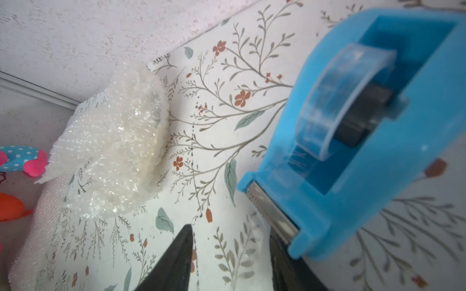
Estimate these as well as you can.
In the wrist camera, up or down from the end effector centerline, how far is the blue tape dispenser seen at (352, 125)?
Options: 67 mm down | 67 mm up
67 mm up

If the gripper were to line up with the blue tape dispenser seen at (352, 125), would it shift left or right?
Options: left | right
right

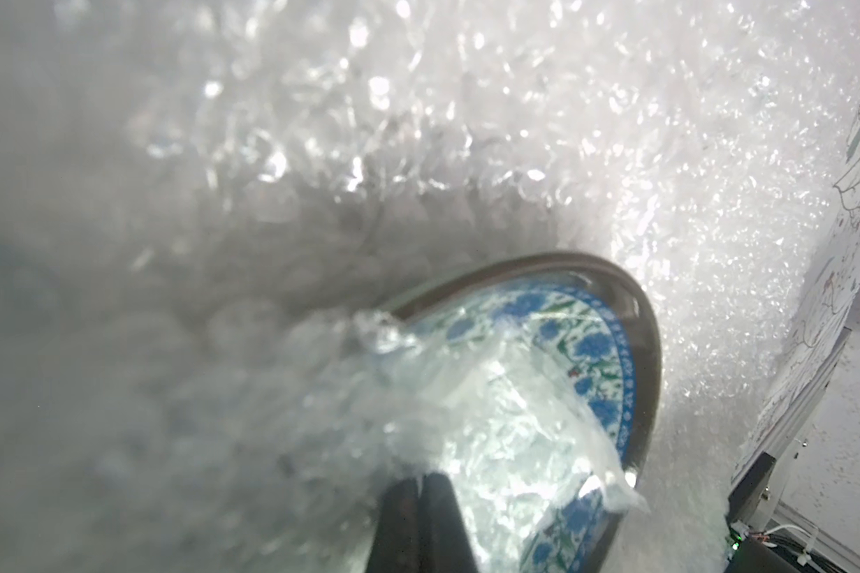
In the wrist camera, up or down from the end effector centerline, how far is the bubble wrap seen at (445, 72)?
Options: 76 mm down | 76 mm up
76 mm up

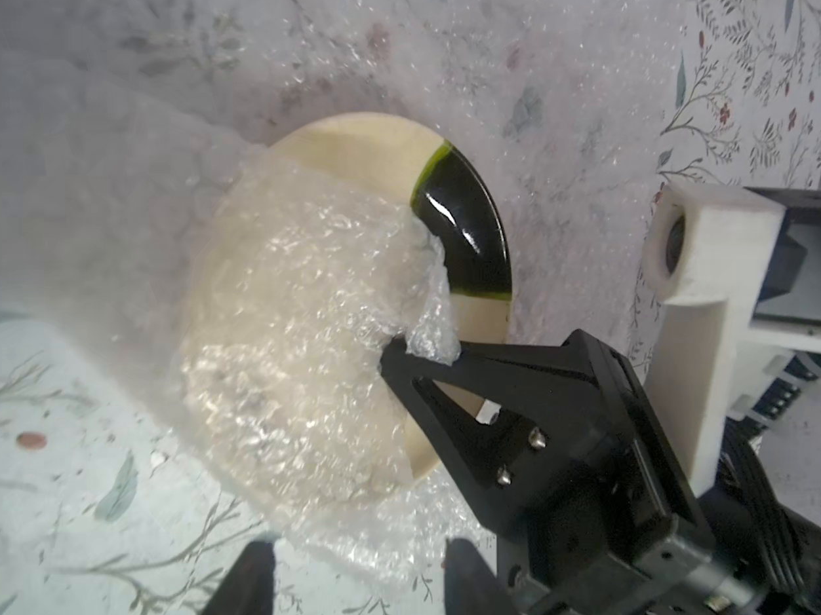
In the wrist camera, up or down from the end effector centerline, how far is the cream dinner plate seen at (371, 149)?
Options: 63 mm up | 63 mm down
63 mm up

